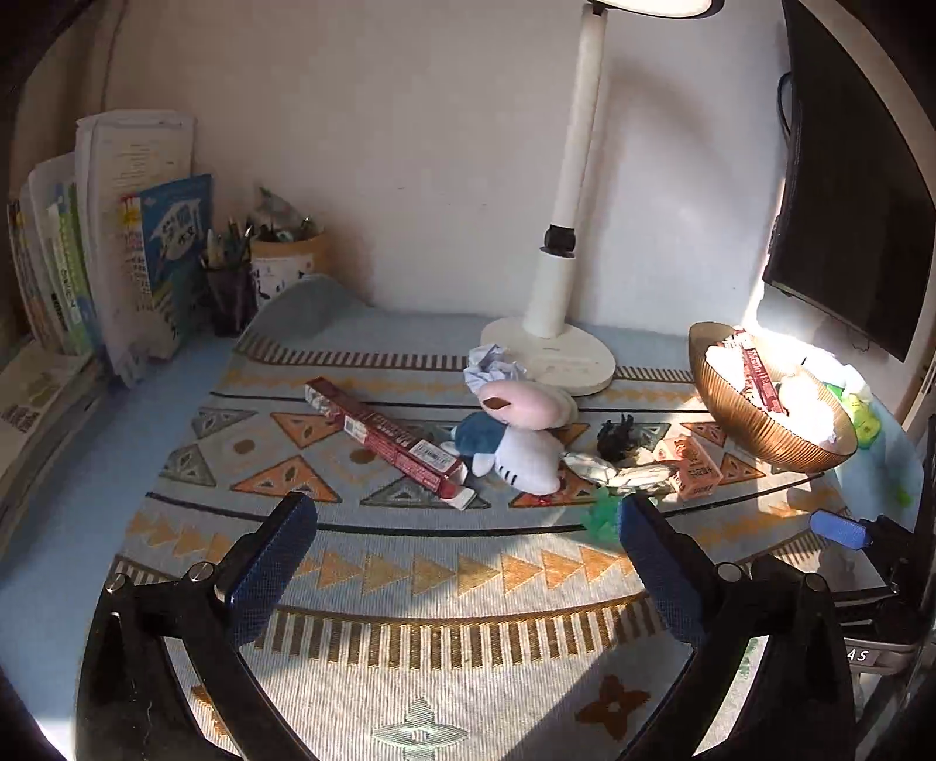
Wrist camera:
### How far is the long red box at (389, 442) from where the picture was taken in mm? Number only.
248

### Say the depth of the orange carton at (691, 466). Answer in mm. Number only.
249

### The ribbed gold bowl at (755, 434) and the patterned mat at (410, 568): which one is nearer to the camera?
patterned mat

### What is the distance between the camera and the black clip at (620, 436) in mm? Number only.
278

